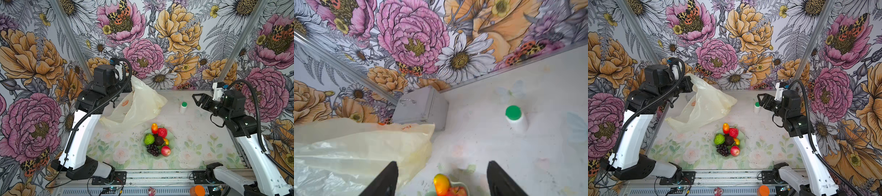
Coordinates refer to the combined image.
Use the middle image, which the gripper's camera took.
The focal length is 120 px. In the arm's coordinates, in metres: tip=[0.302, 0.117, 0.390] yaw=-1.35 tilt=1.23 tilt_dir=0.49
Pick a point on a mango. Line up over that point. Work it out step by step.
Mango: at (441, 183)
Where the gripper would land: (523, 191)
Gap right in the image ≈ -0.210 m
Gap up in the image ≈ 0.026 m
Image right, in the arm's axes = (cos(yaw), sin(yaw)) = (cos(-1.35), sin(-1.35)) = (0.219, -0.976)
Image up, in the arm's axes = (-sin(yaw), cos(yaw)) = (0.976, 0.219)
Move = gap right × image right + gap up × image up = -0.210 × (0.219, -0.976) + 0.026 × (0.976, 0.219) = (-0.021, 0.211) m
Goal = tip + move = (0.302, 0.117) + (-0.021, 0.211) = (0.281, 0.328) m
Length of the move = √((-0.021)² + 0.211²) = 0.212 m
Lined up already (within 0.02 m)? 0.212 ≥ 0.02, so no
